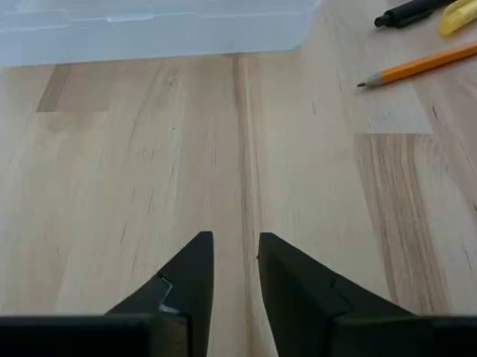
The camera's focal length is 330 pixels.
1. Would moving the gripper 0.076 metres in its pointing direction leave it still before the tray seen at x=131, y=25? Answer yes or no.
Yes
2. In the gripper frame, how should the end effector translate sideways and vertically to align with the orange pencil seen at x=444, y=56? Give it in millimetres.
Right 134 millimetres; up 62 millimetres
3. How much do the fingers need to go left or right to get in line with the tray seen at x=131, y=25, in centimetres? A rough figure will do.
Left 6 centimetres
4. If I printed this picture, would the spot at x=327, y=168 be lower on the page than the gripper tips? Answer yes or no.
No
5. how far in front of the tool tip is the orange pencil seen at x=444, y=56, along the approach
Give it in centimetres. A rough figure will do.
12 centimetres
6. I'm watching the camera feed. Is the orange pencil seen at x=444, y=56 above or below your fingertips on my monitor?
Above
